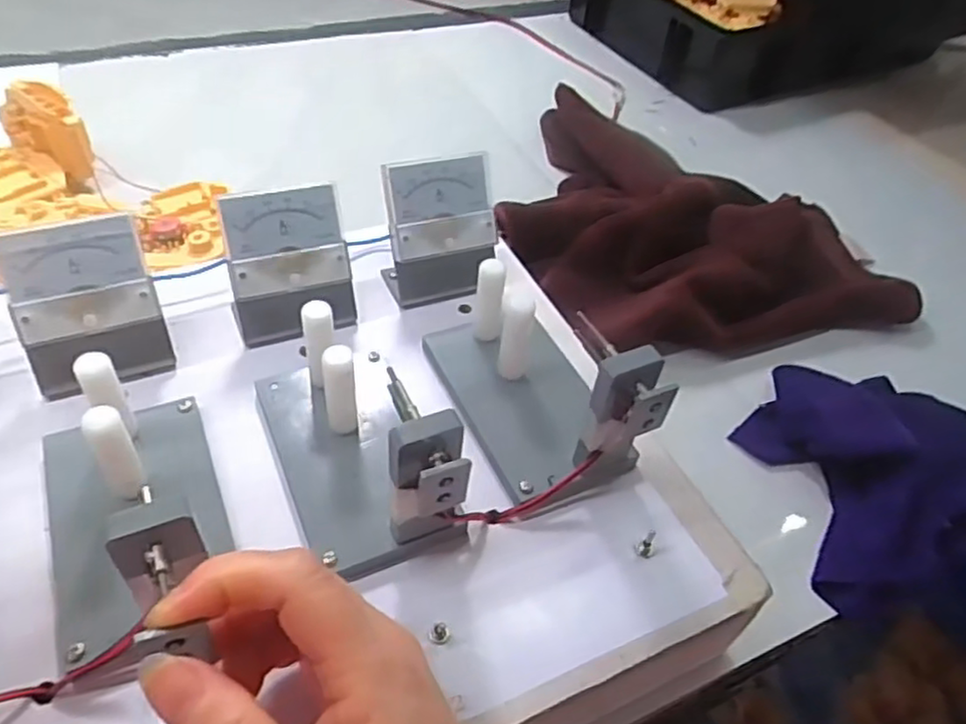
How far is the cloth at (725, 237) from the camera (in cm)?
60.7
